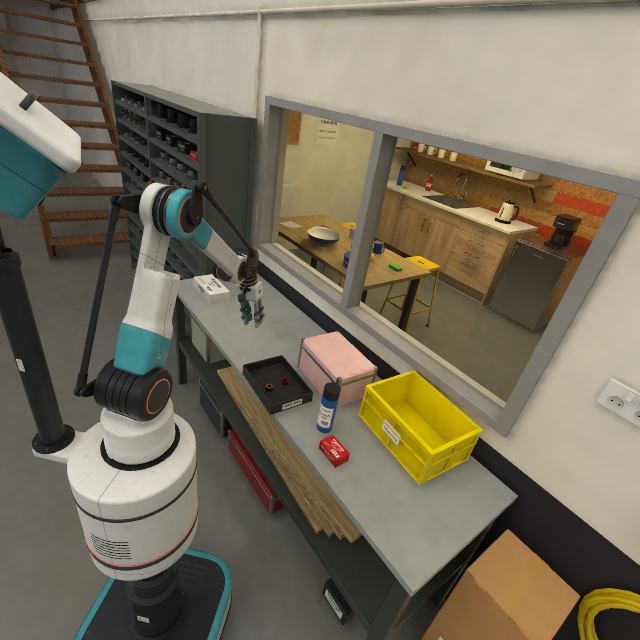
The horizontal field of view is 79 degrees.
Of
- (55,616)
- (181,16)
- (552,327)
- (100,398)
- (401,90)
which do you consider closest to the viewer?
(100,398)

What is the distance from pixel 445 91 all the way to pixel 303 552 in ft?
6.609

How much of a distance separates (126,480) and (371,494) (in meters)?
0.756

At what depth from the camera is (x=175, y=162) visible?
2631mm

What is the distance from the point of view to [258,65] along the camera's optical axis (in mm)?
2072

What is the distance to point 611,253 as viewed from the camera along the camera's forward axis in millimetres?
1003

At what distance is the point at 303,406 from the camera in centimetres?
157.7

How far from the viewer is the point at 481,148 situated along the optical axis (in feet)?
3.943

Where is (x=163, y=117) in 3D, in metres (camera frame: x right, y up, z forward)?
(-1.063, 1.376, 2.616)

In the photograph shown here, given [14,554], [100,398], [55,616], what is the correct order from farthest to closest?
[14,554] > [55,616] > [100,398]

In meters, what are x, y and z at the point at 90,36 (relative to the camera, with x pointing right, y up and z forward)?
(-2.942, 3.634, 4.937)

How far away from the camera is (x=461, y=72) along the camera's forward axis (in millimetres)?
1219

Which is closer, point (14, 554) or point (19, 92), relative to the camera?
point (19, 92)

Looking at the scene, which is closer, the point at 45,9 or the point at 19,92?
the point at 19,92

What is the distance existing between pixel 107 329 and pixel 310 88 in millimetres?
2408

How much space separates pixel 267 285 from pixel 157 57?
93.90 inches

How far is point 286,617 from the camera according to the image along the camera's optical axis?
5.278ft

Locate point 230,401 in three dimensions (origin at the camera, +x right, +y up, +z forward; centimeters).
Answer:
(-49.0, -44.6, 210.7)

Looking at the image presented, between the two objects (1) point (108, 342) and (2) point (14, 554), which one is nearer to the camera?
(2) point (14, 554)

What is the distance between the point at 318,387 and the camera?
1656mm

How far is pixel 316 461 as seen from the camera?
53.31 inches

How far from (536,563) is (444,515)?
0.337 meters

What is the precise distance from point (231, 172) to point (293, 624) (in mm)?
2244
